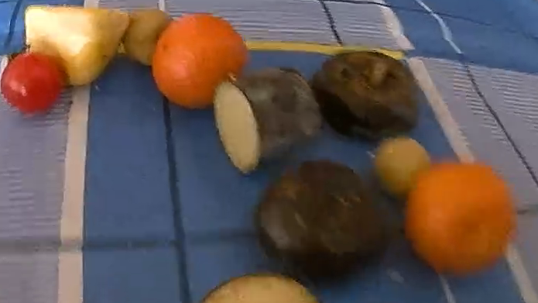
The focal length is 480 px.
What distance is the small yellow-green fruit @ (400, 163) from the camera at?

175 millimetres

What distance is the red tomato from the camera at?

170 millimetres

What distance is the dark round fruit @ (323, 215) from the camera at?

148 millimetres

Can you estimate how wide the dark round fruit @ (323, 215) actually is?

40 millimetres

